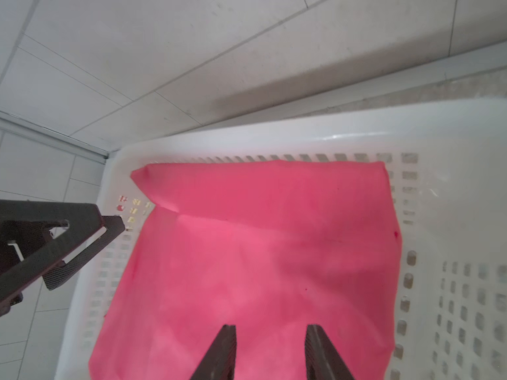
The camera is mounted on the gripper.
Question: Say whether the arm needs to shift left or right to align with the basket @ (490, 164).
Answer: right

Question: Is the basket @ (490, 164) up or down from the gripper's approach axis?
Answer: up

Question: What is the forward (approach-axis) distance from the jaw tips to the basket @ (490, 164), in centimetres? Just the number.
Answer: 1.7

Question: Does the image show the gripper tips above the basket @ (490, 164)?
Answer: no

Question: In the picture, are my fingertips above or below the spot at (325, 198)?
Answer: below

